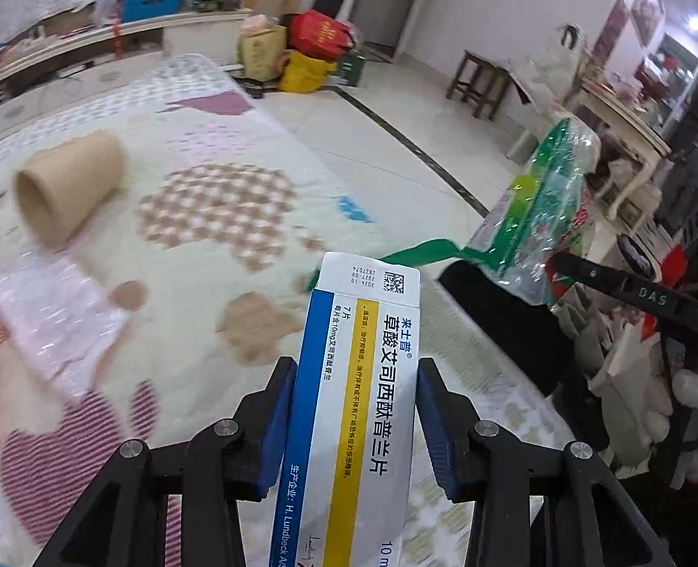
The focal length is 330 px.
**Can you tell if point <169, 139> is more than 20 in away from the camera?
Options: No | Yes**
No

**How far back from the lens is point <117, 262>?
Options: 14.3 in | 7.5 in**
7.5 in

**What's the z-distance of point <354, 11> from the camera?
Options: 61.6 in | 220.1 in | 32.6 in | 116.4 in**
116.4 in

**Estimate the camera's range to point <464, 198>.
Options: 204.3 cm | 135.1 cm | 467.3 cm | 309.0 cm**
135.1 cm

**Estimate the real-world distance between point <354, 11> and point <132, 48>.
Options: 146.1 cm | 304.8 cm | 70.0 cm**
304.8 cm

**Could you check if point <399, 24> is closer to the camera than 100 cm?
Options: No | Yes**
No

